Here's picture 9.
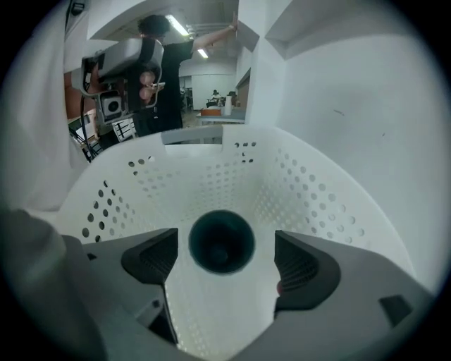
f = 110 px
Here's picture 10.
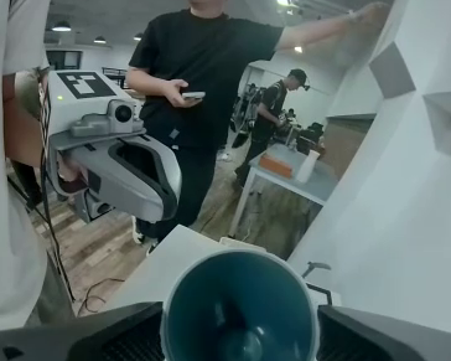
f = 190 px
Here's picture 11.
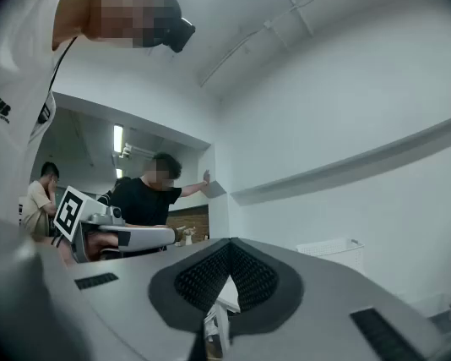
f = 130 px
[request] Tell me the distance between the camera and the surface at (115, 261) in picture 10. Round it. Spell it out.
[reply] One hundred fourteen centimetres
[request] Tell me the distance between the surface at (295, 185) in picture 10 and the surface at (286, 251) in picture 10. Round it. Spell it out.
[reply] Eighty-nine centimetres
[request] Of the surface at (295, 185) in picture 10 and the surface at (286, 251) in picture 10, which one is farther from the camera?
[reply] The surface at (286, 251) in picture 10
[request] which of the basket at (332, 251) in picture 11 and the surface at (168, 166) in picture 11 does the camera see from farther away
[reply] The surface at (168, 166) in picture 11
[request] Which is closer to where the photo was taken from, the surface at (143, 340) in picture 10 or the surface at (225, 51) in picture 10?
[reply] The surface at (143, 340) in picture 10
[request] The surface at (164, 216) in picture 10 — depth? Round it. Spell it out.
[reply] Thirteen centimetres
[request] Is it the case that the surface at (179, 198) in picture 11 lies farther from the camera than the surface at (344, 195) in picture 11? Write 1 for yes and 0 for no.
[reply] 1
